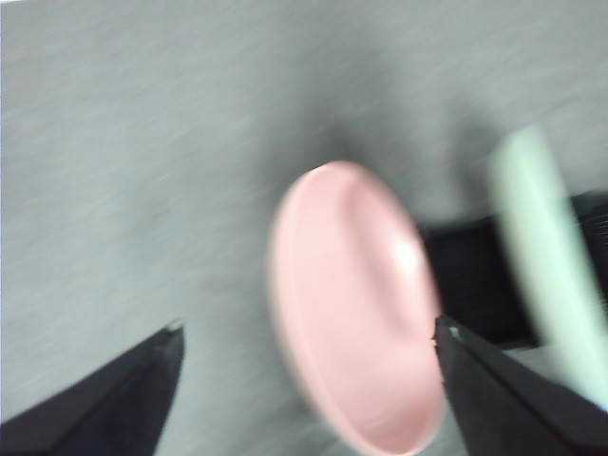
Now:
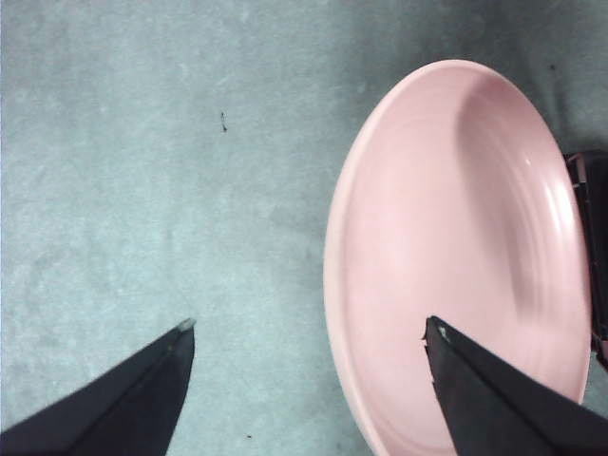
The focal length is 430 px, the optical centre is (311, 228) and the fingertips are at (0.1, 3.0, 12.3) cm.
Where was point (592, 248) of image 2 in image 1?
[440, 281]
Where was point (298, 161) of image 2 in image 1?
[227, 236]
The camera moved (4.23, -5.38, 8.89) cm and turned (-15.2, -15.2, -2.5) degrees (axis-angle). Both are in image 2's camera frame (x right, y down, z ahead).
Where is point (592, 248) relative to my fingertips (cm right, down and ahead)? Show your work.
In image 1: (440, 281)
Lens distortion: small
With the camera's turn undone = (440, 281) rotated by (15.2, 15.2, 2.5) degrees = (579, 174)
Parallax in y = 174 - 248 = -74 px
Pixels from centre = 174 - 228 = -54 px
Depth = (focal length * move down - pixels from centre * move ahead) / parallax = (430 * (-5.38) - (-54) * 8.89) / (-74) = (-2313.4 - (-480.06)) / (-74) = -1833.34 / (-74) = 24.8 cm
Right of the camera = (x - centre x) * depth / focal length = (592 - 311) * 24.8 / 430 = 16.2 cm
Down from the camera = (y - centre y) * depth / focal length = (248 - 228) * 24.8 / 430 = 1.2 cm
Offset = (right, down, depth) - fingertips = (16.2, 1.2, 24.8) - (0.1, 3.0, 12.3) = (16.1, -1.8, 12.5) cm
Would the fingertips close on that exact spot? no
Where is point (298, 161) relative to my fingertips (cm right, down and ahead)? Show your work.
In image 1: (227, 236)
Lens distortion: small
With the camera's turn undone = (227, 236) rotated by (15.2, 15.2, 2.5) degrees = (344, 119)
Parallax in x = 344 - 298 = 46 px
Pixels from centre = 344 - 311 = 33 px
Depth = (focal length * move right - pixels from centre * move ahead) / parallax = (430 * 4.23 - 33 * 8.89) / 46 = (1818.9 - 293.37) / 46 = 1525.53 / 46 = 33.2 cm
Right of the camera = (x - centre x) * depth / focal length = (298 - 311) * 33.2 / 430 = -1.0 cm
Down from the camera = (y - centre y) * depth / focal length = (161 - 228) * 33.2 / 430 = -5.2 cm
Offset = (right, down, depth) - fingertips = (-1.0, -5.2, 33.2) - (0.1, 3.0, 12.3) = (-1.1, -8.2, 20.9) cm
Would the fingertips close on that exact spot? no
